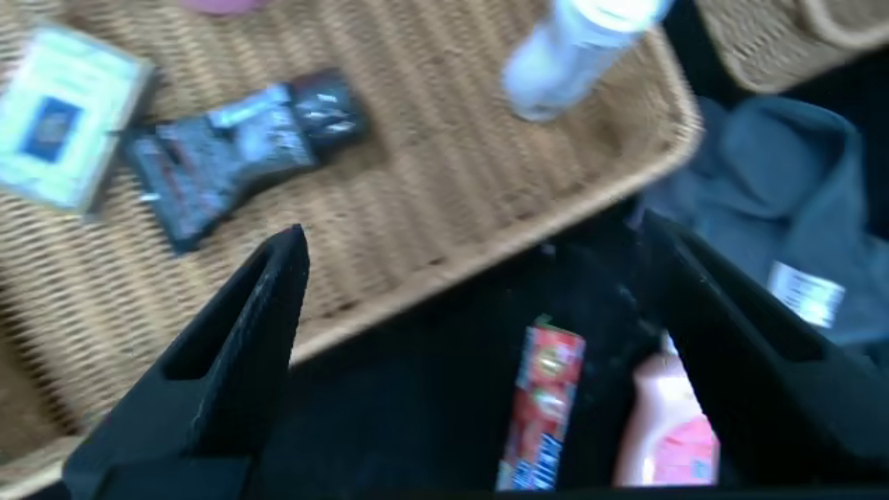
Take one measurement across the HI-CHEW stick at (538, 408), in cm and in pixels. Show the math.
Actual size ≈ 3.3 cm
Edges: (514, 403), (568, 414)
Size in the image = √((568 - 514)² + (414 - 403)²) = 55 px
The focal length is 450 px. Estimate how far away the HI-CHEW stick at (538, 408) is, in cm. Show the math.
Depth = focal length · actual size / size in the image = 450 · 3.3 / 55 = 27.0 cm
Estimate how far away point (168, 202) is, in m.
0.243
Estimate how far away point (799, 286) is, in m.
0.245
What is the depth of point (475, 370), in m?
0.284
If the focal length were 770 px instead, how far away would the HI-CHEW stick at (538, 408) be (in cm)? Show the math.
Depth = focal length · actual size / size in the image = 770 · 3.3 / 55 = 46.2 cm
